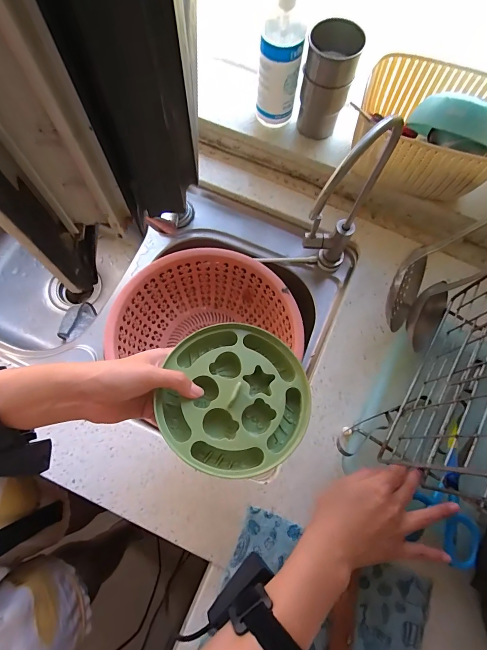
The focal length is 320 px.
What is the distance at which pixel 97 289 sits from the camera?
74.5 centimetres

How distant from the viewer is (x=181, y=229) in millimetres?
572

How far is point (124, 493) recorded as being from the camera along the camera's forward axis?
39.8 centimetres

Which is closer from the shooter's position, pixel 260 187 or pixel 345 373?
pixel 345 373

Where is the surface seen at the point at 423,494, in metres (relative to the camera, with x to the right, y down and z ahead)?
(0.207, 0.196, 0.362)

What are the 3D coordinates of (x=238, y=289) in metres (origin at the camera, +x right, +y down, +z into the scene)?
(-0.009, -0.065, 0.620)

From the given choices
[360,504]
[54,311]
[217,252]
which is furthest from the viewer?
[54,311]

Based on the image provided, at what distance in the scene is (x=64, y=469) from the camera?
0.406 metres

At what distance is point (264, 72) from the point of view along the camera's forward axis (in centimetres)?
48.8

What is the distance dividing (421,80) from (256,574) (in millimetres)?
682

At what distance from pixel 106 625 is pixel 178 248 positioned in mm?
1053

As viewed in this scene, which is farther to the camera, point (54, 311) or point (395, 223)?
point (54, 311)

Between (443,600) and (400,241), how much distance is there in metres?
0.490

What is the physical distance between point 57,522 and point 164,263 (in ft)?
1.569

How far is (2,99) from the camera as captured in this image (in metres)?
0.091

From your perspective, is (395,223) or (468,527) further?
(395,223)

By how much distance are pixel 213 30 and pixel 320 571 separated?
2.467 feet

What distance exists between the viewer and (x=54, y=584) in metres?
0.476

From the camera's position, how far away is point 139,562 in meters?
0.998

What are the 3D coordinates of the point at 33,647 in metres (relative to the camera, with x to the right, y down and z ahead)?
(-0.273, 0.420, 0.389)

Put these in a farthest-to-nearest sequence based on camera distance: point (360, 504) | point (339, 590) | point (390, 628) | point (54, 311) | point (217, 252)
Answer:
point (54, 311), point (217, 252), point (390, 628), point (360, 504), point (339, 590)

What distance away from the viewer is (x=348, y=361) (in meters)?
0.474

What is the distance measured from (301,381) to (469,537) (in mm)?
268
